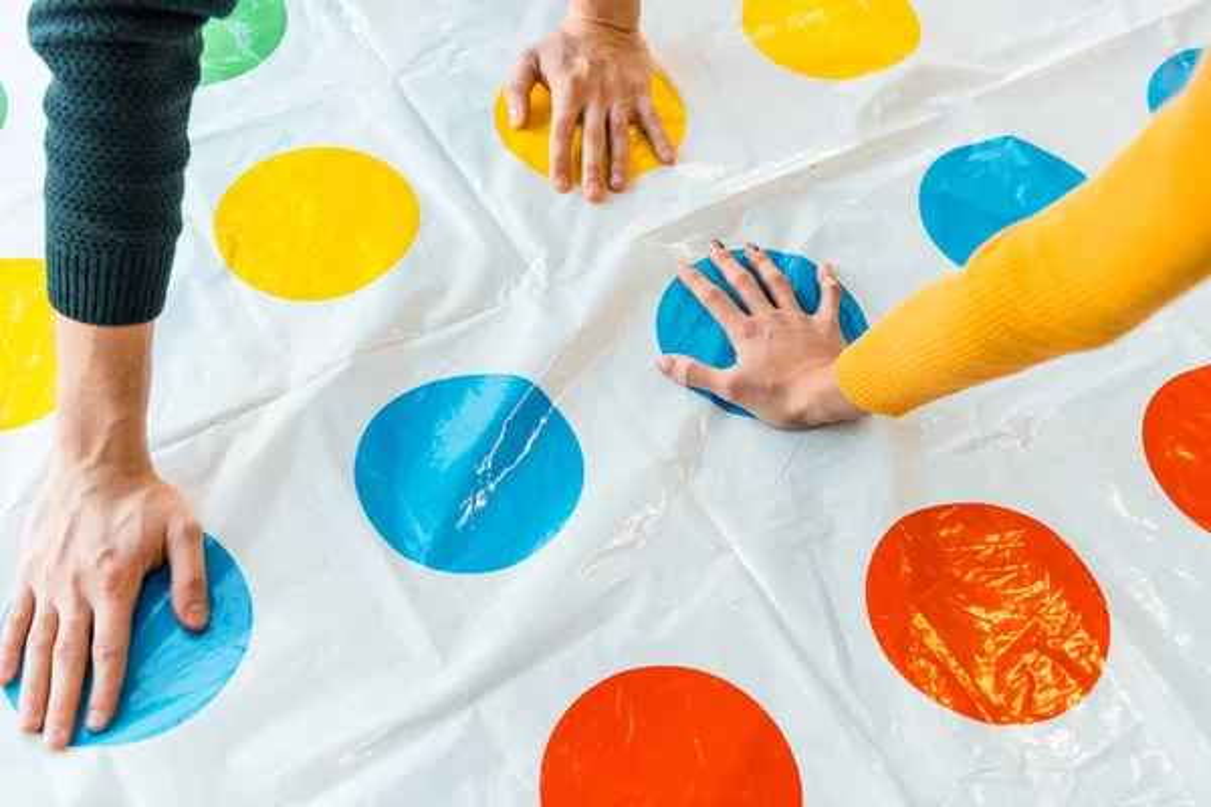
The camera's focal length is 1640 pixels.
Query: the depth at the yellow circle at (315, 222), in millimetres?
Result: 1278 millimetres
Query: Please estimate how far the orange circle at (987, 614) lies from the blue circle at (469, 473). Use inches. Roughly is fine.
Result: 15 inches
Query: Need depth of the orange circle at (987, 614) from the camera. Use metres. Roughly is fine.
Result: 1.14 metres
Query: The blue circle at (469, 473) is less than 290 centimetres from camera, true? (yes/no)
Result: Yes
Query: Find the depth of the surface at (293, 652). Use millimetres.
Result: 1100 millimetres
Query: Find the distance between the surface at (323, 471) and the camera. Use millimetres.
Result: 1168 millimetres
